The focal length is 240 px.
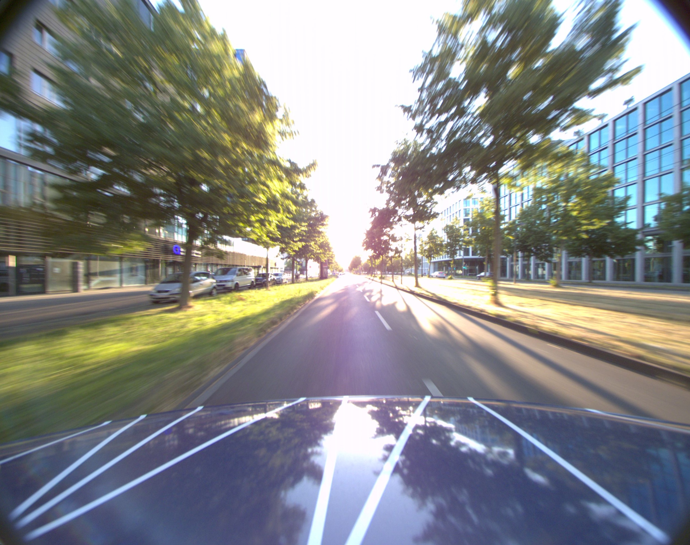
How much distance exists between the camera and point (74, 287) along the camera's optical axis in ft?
56.1

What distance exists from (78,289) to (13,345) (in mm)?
16548

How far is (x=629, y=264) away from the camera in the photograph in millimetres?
35811

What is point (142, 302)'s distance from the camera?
1346 cm

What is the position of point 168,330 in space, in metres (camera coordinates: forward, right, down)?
(6.81, -5.01, 1.54)

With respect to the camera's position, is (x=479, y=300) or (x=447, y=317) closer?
(x=447, y=317)

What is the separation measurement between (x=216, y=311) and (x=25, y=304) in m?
10.9

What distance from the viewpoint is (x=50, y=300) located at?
44.8 feet

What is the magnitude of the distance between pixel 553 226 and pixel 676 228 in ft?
32.4

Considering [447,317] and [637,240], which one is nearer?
[447,317]

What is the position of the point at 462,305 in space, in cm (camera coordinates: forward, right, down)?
(945, 454, 116)

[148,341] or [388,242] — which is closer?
[148,341]

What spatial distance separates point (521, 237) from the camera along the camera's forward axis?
125ft

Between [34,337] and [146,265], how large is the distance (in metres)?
21.3

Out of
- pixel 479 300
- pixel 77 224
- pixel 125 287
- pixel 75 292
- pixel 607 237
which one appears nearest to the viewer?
pixel 77 224

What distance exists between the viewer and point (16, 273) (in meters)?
14.3

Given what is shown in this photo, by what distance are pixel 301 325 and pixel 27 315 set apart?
11455 millimetres

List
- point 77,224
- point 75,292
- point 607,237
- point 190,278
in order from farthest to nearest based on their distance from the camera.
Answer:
point 607,237 > point 75,292 > point 190,278 > point 77,224

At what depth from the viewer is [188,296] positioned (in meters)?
9.44

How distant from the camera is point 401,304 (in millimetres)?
11466

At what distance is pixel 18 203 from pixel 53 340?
16494mm

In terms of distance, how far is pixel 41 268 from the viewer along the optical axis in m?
15.5

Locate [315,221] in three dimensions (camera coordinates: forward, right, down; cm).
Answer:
(2743, -355, -608)
